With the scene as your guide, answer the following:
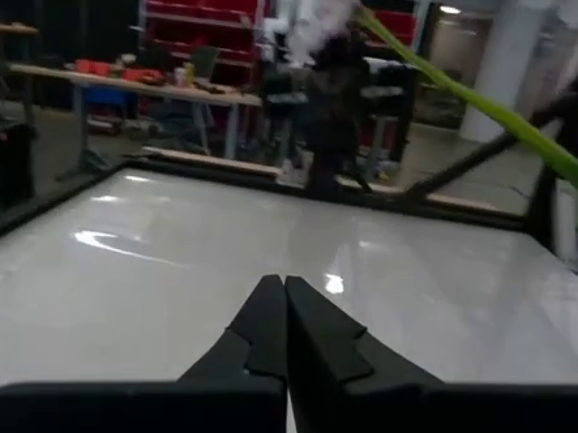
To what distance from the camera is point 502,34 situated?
5024mm

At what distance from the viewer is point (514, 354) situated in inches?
16.37

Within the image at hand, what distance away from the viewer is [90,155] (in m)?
3.498

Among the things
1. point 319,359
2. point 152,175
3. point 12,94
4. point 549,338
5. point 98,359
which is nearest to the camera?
point 319,359

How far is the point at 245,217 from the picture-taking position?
2.068 ft

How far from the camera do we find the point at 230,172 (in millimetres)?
797

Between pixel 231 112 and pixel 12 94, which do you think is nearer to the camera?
pixel 231 112

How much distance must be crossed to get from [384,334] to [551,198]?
0.478 metres

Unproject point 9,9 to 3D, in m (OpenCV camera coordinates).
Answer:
(-2.524, -1.877, 3.608)

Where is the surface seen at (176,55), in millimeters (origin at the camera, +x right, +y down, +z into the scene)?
(-915, -1311, 3384)

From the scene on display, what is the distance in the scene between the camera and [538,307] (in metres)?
0.511

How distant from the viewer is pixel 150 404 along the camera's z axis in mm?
34

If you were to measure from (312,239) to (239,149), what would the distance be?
9.774 ft

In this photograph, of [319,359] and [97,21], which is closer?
[319,359]

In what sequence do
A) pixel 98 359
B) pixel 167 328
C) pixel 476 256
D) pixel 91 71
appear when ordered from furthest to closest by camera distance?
1. pixel 91 71
2. pixel 476 256
3. pixel 167 328
4. pixel 98 359

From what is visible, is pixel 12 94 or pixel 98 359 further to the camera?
pixel 12 94

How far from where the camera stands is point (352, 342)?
0.234 feet

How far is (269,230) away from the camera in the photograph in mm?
602

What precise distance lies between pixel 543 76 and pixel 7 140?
5.358 meters

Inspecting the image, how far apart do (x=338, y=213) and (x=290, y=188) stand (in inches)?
4.22

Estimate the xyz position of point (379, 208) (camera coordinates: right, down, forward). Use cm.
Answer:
(15.6, -1.5, 76.1)

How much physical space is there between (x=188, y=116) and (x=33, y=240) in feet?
11.214
